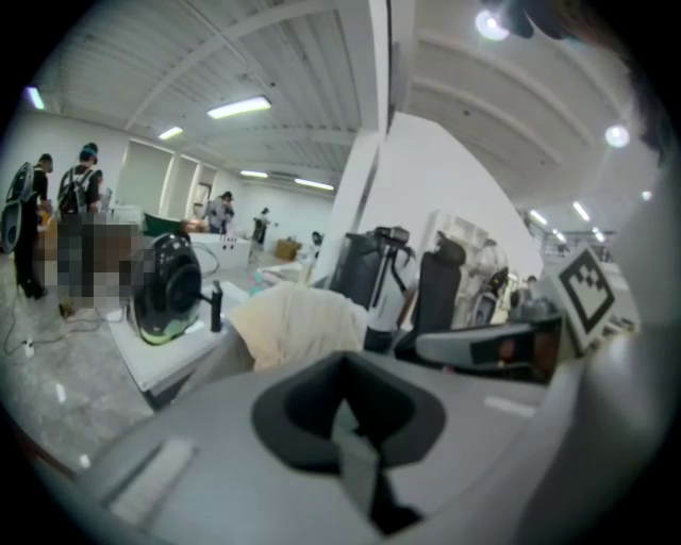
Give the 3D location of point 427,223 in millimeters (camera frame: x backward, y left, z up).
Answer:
(-2458, -1461, 852)

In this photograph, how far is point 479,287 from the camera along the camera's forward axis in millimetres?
1582

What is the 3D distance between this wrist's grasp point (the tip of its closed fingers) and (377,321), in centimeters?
140.8

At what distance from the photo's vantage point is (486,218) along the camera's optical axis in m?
2.268

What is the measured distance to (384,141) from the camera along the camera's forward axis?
218.4cm

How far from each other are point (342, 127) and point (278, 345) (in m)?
2.908

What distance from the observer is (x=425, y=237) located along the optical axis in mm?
2460

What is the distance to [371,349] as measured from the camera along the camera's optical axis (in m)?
1.460

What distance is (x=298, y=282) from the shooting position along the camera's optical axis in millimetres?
1264

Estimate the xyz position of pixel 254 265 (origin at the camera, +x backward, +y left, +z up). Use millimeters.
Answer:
(-3702, 2139, 189)

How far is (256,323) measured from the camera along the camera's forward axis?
30.0 centimetres

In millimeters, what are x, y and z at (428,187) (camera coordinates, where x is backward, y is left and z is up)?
(-2383, -1512, 1481)

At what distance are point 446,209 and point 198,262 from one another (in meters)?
3.211

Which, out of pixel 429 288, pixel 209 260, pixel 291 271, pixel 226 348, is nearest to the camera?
pixel 226 348

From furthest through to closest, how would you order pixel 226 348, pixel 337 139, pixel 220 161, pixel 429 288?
1. pixel 220 161
2. pixel 337 139
3. pixel 429 288
4. pixel 226 348

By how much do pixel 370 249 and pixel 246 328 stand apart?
3.820ft

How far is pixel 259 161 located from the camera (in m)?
3.949

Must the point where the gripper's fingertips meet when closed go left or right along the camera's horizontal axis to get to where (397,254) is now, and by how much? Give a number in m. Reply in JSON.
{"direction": "right", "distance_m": 0.480}

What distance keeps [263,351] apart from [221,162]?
6.614 metres

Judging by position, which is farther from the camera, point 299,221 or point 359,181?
point 299,221

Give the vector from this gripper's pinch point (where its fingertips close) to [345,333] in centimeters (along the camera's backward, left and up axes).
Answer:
(-26.0, -0.3, -9.2)

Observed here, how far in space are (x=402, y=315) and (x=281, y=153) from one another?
4.415 metres

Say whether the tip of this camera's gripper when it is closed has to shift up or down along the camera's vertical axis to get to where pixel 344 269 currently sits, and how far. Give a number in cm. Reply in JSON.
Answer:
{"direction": "up", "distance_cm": 8.4}

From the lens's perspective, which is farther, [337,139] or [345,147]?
[345,147]

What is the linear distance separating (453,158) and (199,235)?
511.3 centimetres

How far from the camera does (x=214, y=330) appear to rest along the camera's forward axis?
1.706 feet
